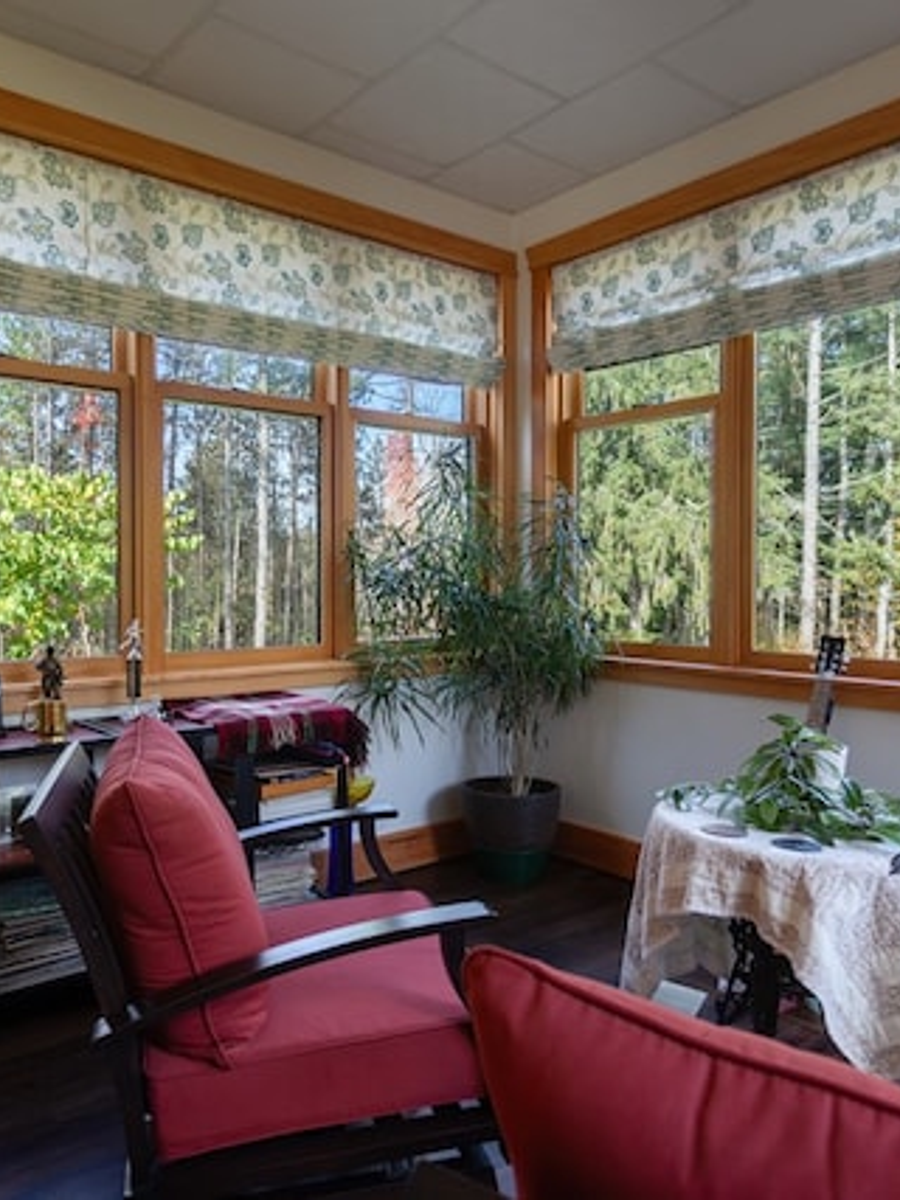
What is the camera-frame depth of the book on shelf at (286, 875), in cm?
278.5
